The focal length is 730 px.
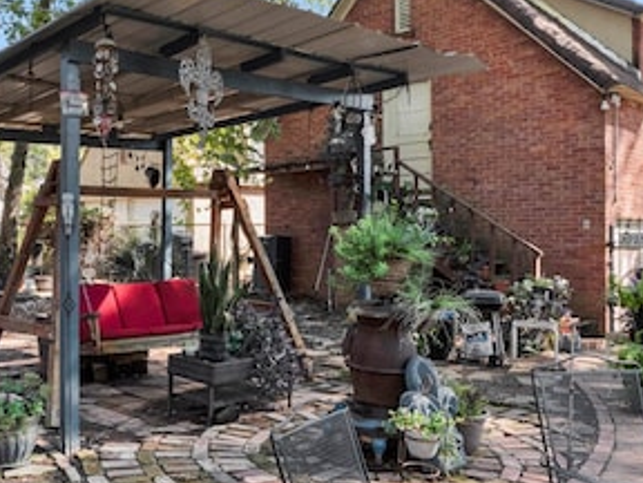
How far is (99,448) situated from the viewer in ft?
16.5

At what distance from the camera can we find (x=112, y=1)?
457cm

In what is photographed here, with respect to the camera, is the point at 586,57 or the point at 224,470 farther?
the point at 586,57

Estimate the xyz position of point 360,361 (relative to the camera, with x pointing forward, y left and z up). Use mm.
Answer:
(5054, -225, -788)

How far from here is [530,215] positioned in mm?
12219

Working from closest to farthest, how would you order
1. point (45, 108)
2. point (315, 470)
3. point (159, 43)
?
point (315, 470)
point (159, 43)
point (45, 108)

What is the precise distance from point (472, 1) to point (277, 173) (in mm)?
5003

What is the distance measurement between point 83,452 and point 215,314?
1.46 metres

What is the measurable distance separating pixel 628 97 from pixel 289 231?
6756 millimetres

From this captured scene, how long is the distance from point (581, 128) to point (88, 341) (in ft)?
27.1

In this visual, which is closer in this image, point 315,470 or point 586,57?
point 315,470

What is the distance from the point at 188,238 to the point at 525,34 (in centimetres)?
933

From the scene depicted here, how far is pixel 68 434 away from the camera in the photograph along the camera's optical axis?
16.2 feet

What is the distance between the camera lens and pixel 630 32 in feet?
42.9

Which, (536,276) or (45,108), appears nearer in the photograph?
(45,108)

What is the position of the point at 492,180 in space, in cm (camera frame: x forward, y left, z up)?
(1271, -267, 103)

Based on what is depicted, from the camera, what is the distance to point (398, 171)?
1365cm

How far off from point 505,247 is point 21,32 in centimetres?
841

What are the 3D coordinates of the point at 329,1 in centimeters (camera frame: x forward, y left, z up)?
(2599, -18, 851)

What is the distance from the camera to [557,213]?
11.9 m

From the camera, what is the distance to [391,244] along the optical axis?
489 cm

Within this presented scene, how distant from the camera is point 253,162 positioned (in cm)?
1665

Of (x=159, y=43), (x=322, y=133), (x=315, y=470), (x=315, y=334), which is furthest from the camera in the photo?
(x=322, y=133)
